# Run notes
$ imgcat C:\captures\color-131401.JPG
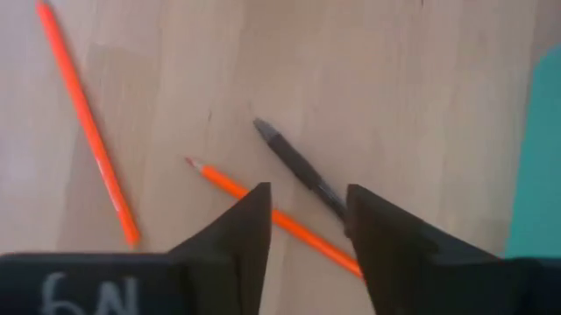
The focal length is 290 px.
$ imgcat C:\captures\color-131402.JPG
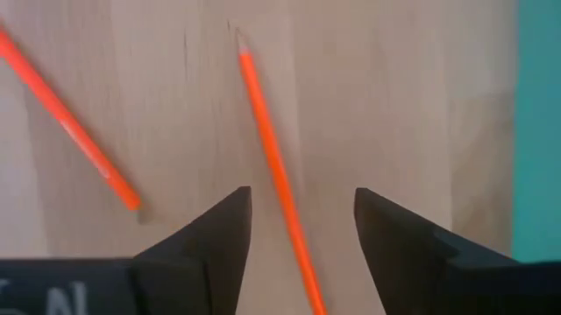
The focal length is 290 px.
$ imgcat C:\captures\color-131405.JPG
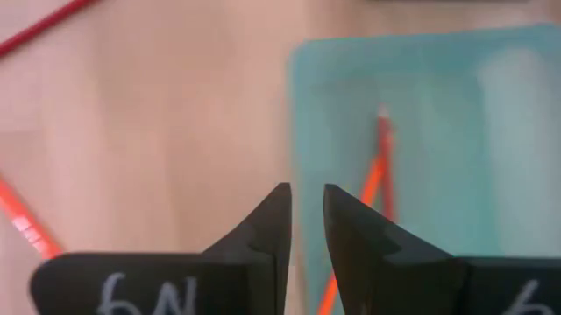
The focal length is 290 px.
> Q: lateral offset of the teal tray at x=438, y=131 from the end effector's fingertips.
12.9 cm to the right
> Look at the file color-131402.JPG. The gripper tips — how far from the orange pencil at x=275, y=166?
Roughly 5.8 cm
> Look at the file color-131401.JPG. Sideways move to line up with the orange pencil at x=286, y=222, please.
0.7 cm to the left
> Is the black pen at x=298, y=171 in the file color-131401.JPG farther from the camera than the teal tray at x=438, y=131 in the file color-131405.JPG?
No
